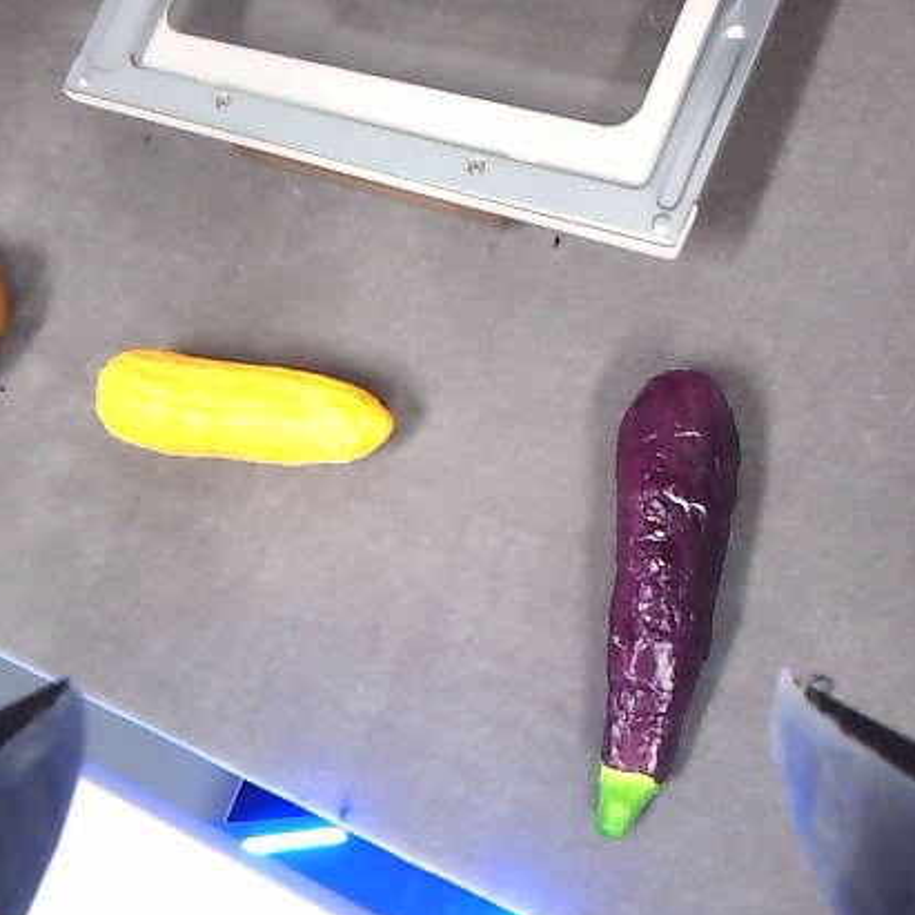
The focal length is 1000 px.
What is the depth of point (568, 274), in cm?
41.2
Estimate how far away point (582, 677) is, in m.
0.387
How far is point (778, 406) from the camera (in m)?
0.378
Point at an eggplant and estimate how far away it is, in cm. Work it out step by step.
Position in the image: (680, 453)
Edges: (660, 789), (683, 369)
Apparent size = √((683 - 660)² + (789 - 369)²) = 421 px
Physical size ≈ 14.9 cm
Distance from the camera = focal length × physical size / apparent size = 1000 × 14.9 / 421 = 35.4 cm
